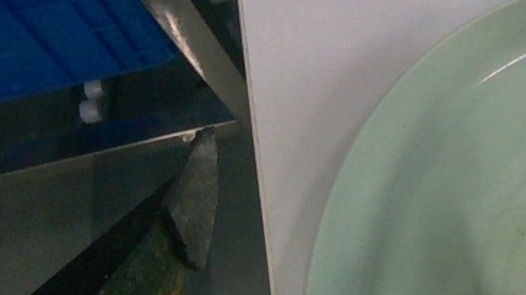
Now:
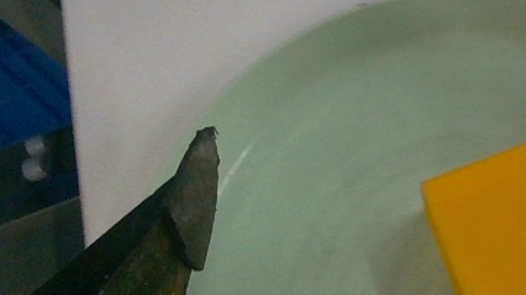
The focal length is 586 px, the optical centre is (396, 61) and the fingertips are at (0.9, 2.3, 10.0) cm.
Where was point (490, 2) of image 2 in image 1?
out of view
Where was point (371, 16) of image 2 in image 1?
out of view
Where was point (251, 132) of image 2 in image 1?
[440, 101]
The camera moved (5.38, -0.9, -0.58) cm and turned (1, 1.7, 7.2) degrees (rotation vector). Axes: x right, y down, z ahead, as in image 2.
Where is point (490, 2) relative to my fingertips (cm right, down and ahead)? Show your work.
Match in image 1: out of view, so can't triangulate
Depth by eye ≈ 17.7 cm
Right of the camera = (x - centre x) · depth / focal length = (490 - 396) · 17.7 / 586 = 2.8 cm
Down from the camera = (y - centre y) · depth / focal length = (2 - 61) · 17.7 / 586 = -1.8 cm
From the fingertips = (right, down, depth) - fingertips = (2.8, -1.8, 17.7) - (0.9, 2.3, 10.0) = (1.9, -4.1, 7.7) cm
Would the fingertips close on that exact spot? no
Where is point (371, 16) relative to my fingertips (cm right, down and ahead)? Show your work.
Match in image 1: out of view, so can't triangulate
Depth by eye ≈ 17.7 cm
Right of the camera = (x - centre x) · depth / focal length = (371 - 396) · 17.7 / 586 = -0.8 cm
Down from the camera = (y - centre y) · depth / focal length = (16 - 61) · 17.7 / 586 = -1.4 cm
From the fingertips = (right, down, depth) - fingertips = (-0.8, -1.4, 17.7) - (0.9, 2.3, 10.0) = (-1.7, -3.7, 7.7) cm
Would the fingertips close on that exact spot? no
